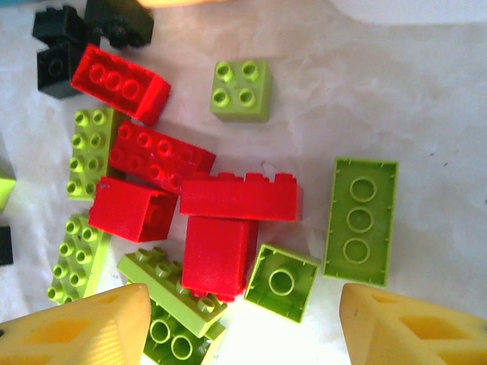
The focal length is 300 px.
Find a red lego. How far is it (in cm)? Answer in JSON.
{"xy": [122, 84], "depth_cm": 19.8}
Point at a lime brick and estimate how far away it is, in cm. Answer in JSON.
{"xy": [358, 252], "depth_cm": 15.4}
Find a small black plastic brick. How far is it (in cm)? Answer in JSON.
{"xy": [124, 22], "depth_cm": 19.4}
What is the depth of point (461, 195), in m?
0.152
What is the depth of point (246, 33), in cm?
19.8
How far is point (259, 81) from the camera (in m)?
0.170
